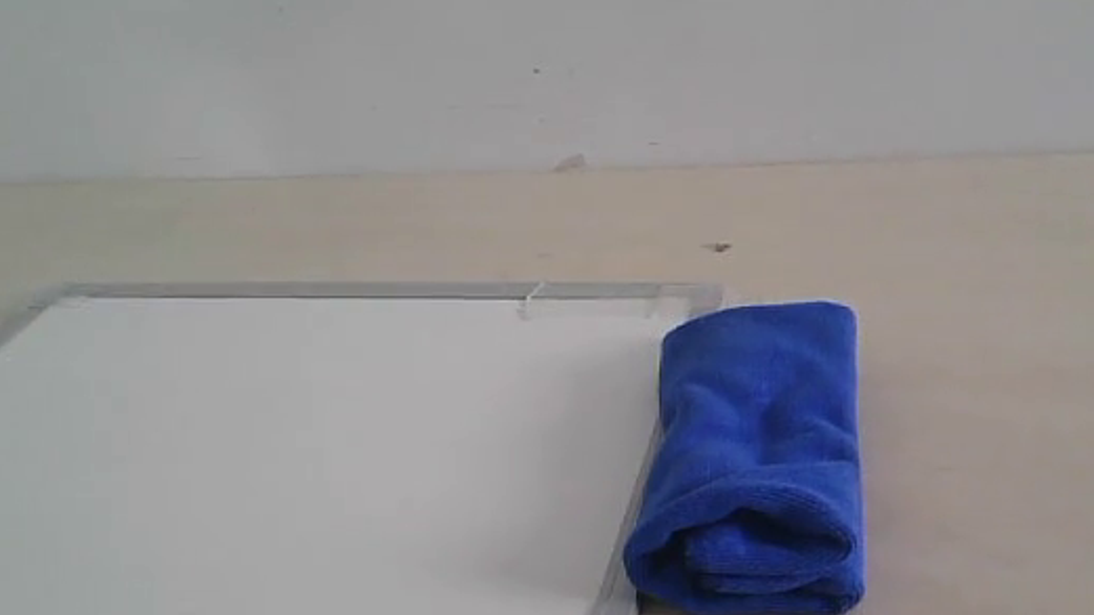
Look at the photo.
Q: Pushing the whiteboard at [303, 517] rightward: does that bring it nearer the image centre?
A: yes
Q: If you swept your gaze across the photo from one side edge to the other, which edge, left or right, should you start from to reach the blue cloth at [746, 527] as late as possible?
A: left
